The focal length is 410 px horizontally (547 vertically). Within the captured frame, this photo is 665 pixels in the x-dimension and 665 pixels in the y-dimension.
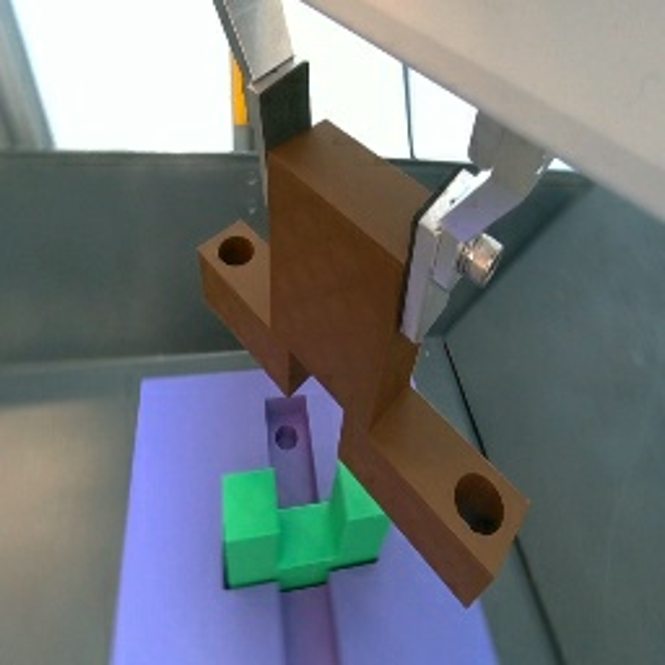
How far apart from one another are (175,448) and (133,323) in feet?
0.426

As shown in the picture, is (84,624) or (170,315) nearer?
(84,624)

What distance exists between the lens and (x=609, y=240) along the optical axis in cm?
37.0

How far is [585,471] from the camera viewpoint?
1.078 ft

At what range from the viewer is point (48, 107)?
1.188 ft

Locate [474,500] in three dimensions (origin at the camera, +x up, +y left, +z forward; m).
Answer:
(-0.054, -0.063, 0.172)

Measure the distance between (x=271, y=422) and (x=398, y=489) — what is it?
7.64 inches

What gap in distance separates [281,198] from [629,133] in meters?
0.105

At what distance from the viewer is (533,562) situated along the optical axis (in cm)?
33.4

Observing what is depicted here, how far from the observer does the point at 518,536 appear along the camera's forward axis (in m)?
0.349

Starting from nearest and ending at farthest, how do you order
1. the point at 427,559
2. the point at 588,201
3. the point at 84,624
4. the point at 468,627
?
the point at 427,559, the point at 468,627, the point at 84,624, the point at 588,201

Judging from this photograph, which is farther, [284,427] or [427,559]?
[284,427]

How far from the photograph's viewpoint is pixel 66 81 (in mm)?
357

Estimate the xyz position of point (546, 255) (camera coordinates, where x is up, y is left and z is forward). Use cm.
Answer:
(5.8, -22.4, 40.7)

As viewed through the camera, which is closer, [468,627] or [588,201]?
[468,627]

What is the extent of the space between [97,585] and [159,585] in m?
0.079

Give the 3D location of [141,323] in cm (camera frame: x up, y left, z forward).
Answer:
(0.6, 17.5, 38.4)

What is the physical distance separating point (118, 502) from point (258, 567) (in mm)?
151

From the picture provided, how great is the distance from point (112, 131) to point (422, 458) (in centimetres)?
36.9

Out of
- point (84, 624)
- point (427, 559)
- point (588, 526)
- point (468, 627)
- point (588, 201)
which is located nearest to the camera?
point (427, 559)

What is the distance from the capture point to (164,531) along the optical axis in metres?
0.269

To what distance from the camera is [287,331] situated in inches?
7.14

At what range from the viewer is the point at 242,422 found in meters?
0.318
